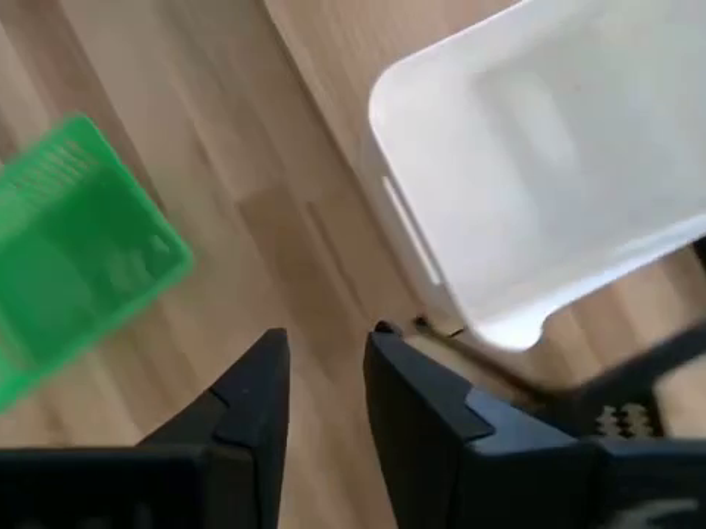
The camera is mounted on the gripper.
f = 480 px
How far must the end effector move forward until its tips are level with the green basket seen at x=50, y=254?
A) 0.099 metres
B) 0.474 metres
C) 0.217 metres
C
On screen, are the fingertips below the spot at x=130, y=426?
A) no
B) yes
A
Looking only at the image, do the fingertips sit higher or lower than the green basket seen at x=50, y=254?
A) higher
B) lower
B
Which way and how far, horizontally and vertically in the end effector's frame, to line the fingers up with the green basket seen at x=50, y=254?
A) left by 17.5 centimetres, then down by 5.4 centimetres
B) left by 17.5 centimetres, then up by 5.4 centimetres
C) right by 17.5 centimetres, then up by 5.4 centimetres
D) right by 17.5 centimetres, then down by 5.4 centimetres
A
